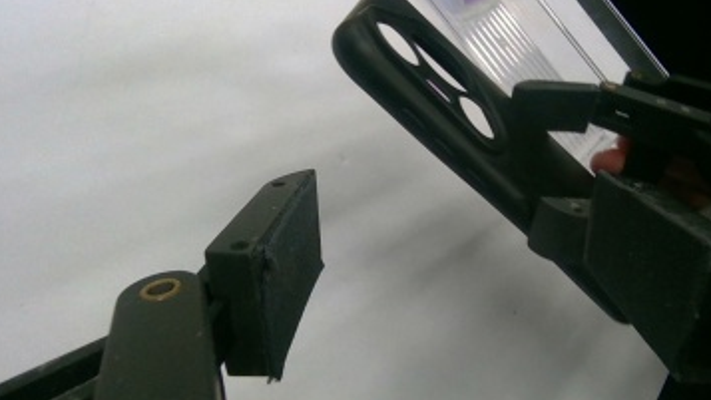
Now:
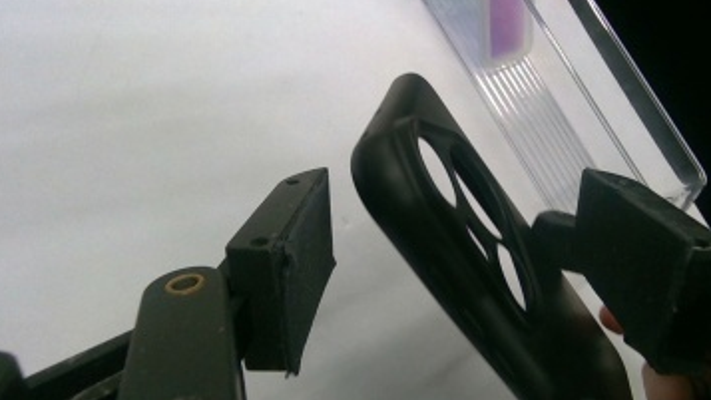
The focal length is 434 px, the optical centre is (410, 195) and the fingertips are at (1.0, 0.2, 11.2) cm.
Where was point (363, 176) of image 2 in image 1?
[341, 51]
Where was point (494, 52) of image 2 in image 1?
out of view
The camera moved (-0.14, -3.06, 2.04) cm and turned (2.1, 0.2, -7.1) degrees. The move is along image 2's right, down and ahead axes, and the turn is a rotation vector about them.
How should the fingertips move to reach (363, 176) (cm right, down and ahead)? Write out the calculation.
Match in image 1: (341, 51)
Lens distortion: small
With the camera's turn undone = (341, 51) rotated by (-2.1, -0.2, 7.1) degrees = (357, 61)
Disparity in y = 61 − 176 = -115 px
Pixels from centre = 61 − 195 = -134 px
Depth = (focal length × move down − pixels from centre × move ahead) ÷ disparity = (434 × (-3.06) − (-134) × 2.04) ÷ (-115) = (-1328.04 − (-273.36)) ÷ (-115) = -1054.68 ÷ (-115) = 9.2 cm
Right of the camera = (x − centre x) × depth ÷ focal length = (363 − 410) × 9.2 ÷ 434 = -1.0 cm
Down from the camera = (y − centre y) × depth ÷ focal length = (176 − 195) × 9.2 ÷ 434 = -0.4 cm
Offset = (right, down, depth) − fingertips = (-1.0, -0.4, 9.2) − (1.0, 0.2, 11.2) = (-2.0, -0.6, -2.0) cm
Would the fingertips close on that exact spot? maybe
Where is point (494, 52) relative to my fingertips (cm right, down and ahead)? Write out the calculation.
Match in image 1: out of view, so can't triangulate
Depth ≈ 34.3 cm
Right of the camera = (x − centre x) × depth ÷ focal length = (494 − 410) × 34.3 ÷ 434 = 6.6 cm
Down from the camera = (y − centre y) × depth ÷ focal length = (52 − 195) × 34.3 ÷ 434 = -11.3 cm
Offset = (right, down, depth) − fingertips = (6.6, -11.3, 34.3) − (1.0, 0.2, 11.2) = (5.6, -11.5, 23.1) cm
Would the fingertips close on that exact spot? no
